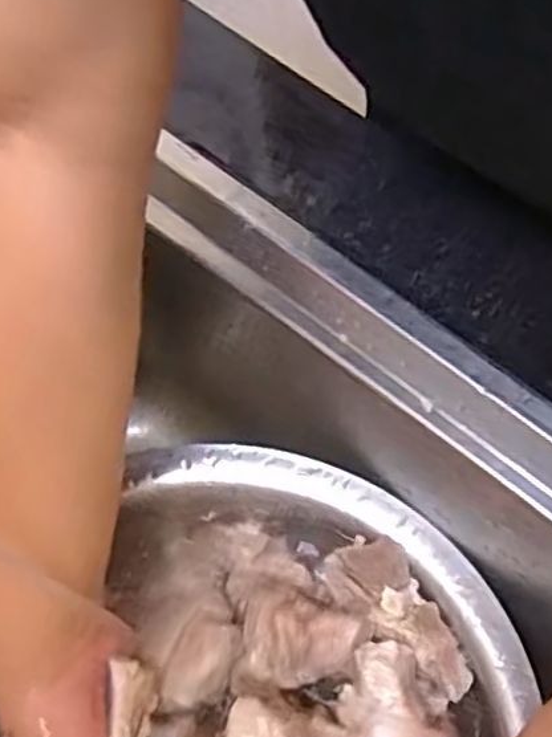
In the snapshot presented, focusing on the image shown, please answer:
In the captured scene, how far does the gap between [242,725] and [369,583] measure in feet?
0.287

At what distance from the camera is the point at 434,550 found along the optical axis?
376 mm

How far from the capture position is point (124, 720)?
34.5cm

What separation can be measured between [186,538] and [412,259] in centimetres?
17.7

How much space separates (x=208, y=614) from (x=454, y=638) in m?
0.115

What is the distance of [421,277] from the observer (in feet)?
1.186

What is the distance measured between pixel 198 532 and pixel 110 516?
0.242ft

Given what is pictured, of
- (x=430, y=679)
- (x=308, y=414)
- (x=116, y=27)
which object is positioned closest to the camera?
(x=116, y=27)

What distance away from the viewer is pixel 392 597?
36.9 centimetres

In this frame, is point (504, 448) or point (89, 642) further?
point (89, 642)

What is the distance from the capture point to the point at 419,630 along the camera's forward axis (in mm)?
361

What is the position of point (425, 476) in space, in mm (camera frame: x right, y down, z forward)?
(65, 47, 364)

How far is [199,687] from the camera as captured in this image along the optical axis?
36.3 cm

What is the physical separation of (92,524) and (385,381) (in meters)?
0.134

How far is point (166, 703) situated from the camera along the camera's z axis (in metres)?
0.362

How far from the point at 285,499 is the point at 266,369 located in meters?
0.412

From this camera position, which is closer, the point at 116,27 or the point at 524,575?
the point at 116,27

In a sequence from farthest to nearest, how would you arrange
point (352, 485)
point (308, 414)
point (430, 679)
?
point (308, 414) → point (352, 485) → point (430, 679)

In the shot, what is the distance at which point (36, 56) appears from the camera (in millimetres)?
270

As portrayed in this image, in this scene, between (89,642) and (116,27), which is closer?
(116,27)

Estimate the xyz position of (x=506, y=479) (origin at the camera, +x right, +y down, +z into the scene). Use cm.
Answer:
(9.1, 4.3, 32.6)

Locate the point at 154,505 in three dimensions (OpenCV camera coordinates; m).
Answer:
(-0.060, 0.070, 0.430)

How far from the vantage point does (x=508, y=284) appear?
35.5 cm
